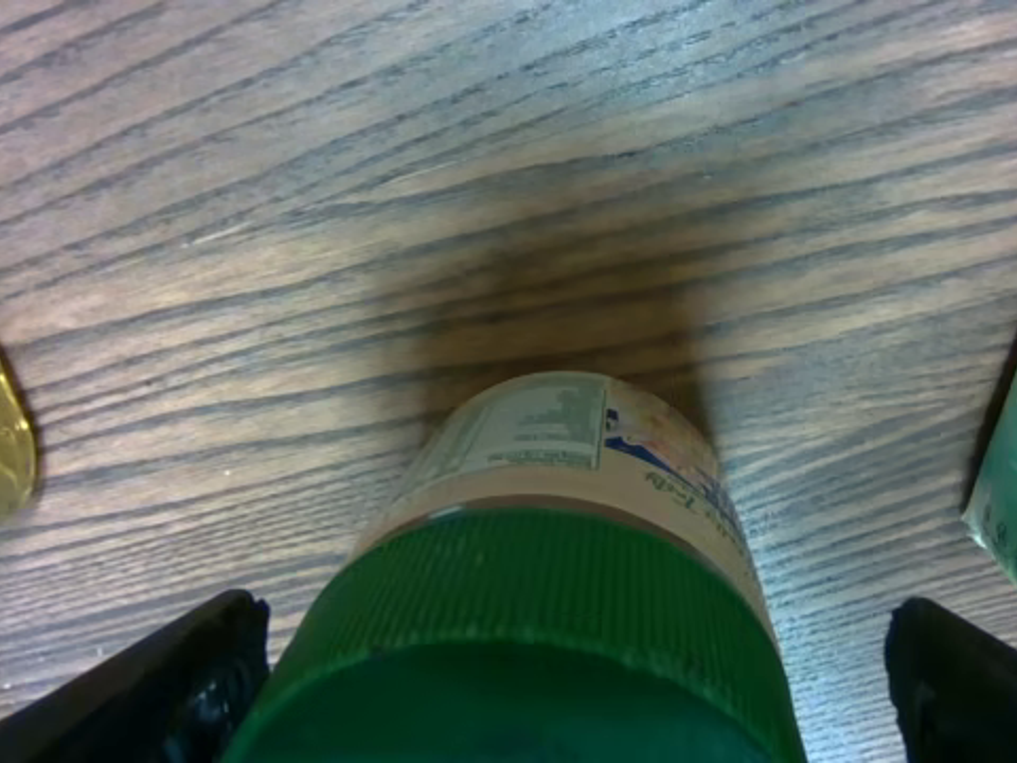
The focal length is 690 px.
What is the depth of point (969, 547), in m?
0.151
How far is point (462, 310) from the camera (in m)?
0.139
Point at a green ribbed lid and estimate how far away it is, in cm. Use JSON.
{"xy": [524, 636], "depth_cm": 6.1}
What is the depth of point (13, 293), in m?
0.141
